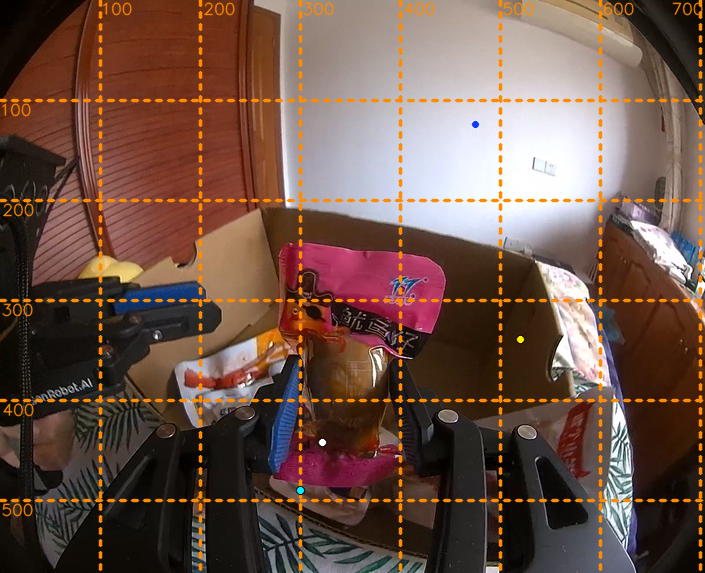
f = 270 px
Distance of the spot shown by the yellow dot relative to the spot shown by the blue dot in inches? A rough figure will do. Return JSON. {"value_in": 68}
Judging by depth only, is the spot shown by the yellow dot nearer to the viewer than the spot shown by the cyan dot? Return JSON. {"value": false}
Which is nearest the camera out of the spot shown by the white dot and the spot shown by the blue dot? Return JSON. {"value": "spot shown by the white dot"}
